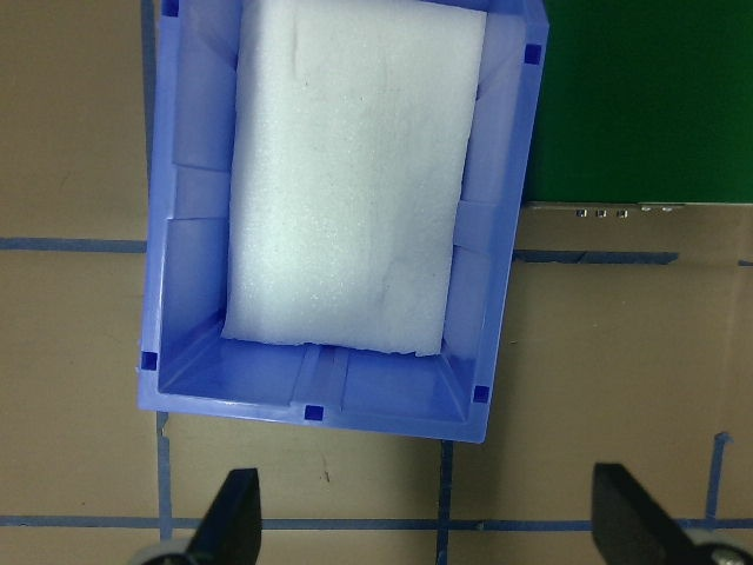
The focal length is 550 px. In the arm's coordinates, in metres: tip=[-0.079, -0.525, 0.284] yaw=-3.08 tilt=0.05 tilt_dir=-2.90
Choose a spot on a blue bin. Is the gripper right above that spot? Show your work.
Blue bin: pixel (194, 371)
Going straight down, the gripper lands at: (383, 325)
Gap right in the picture ≈ -0.123 m
Gap up in the picture ≈ -0.014 m
Picture right, in the arm's axes = (cos(yaw), sin(yaw)) = (cos(-3.08), sin(-3.08)) = (-0.998, -0.062)
Picture up, in the arm's axes = (-sin(yaw), cos(yaw)) = (0.062, -0.998)
Move = gap right × picture right + gap up × picture up = -0.123 × (-0.998, -0.062) + (-0.014) × (0.062, -0.998) = (0.122, 0.022) m
Goal = tip + move = (-0.079, -0.525) + (0.122, 0.022) = (0.043, -0.503) m
Distance to move = √(0.122² + 0.022²) = 0.124 m
Lined up (within 0.02 m)? 0.124 ≥ 0.02, so no
